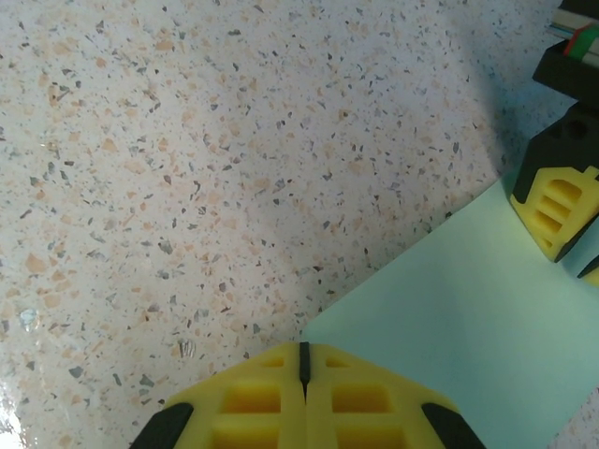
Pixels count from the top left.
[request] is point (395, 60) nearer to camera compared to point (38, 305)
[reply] nope
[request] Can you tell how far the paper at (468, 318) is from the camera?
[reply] 5.6 inches
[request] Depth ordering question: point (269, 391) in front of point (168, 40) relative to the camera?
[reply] yep
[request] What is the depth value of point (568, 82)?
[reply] 4.0 inches
